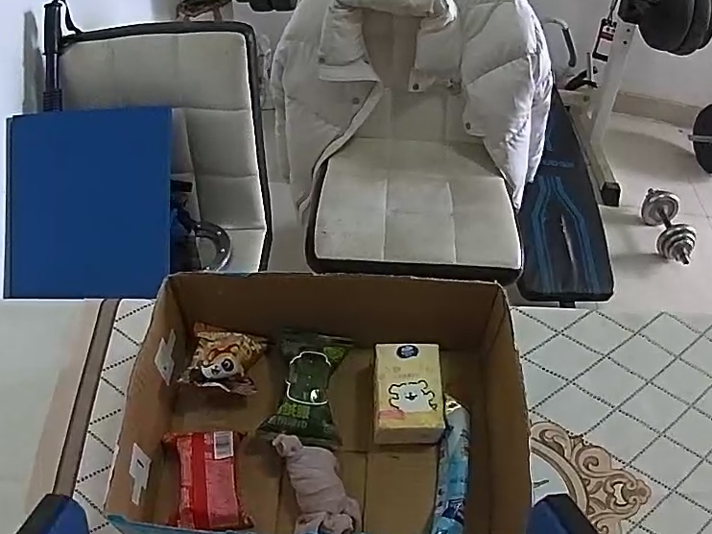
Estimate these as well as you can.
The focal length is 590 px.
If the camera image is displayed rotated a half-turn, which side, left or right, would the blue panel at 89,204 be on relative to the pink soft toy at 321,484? right
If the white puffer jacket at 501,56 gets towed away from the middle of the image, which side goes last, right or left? left
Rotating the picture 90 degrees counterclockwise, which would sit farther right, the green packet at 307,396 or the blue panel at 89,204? the green packet
